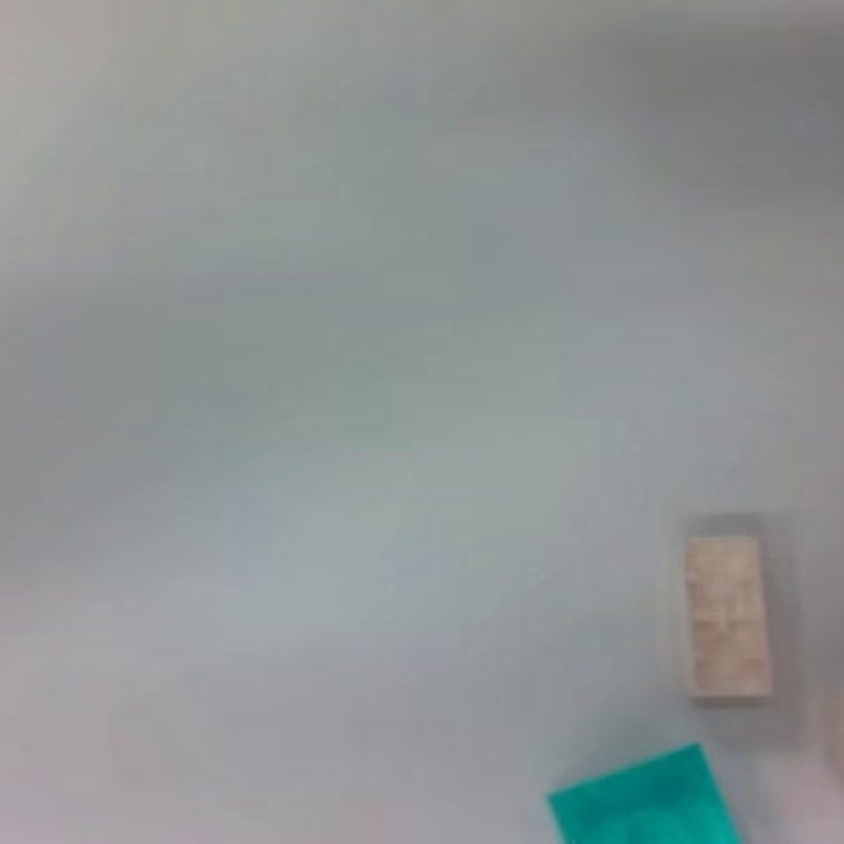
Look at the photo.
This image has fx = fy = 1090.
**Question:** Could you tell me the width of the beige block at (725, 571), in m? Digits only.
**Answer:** 0.016

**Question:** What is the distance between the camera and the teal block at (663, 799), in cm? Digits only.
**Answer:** 22.4

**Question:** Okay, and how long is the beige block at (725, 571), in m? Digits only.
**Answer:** 0.035

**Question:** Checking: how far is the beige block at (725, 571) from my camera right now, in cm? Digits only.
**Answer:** 24.0

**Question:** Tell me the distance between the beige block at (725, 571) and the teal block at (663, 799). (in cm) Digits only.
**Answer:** 5.0

